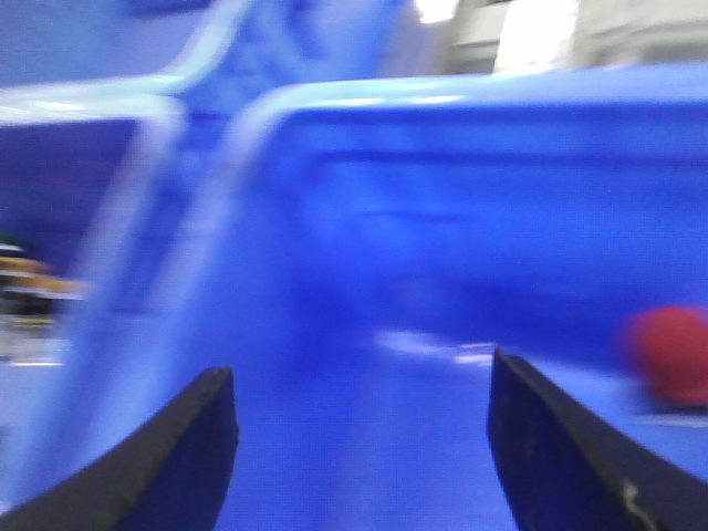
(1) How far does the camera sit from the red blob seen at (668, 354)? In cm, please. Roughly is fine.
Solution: 20 cm.
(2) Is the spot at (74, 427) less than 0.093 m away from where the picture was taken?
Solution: No.
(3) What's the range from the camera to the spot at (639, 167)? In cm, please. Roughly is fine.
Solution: 19 cm.
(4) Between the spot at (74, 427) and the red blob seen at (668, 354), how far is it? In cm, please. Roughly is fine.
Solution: 23 cm.
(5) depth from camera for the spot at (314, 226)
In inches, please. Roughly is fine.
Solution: 11 in.
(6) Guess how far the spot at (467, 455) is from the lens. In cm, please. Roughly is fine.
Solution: 28 cm.
